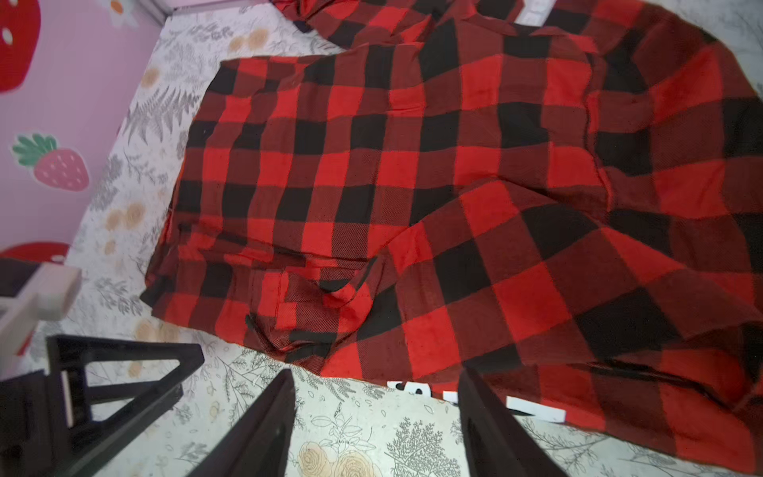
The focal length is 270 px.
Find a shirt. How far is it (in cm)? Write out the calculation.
Location: (481, 192)
Edges: (451, 390), (533, 27)
Size in the image = √((533 - 451)² + (390 - 27)²) = 372 px
Real size ≈ 30.3 cm
Distance from the camera = focal length · real size / size in the image = 270 · 30.3 / 372 = 22.0 cm
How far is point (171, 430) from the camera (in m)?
0.288
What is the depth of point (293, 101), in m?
0.327
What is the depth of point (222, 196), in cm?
33.4
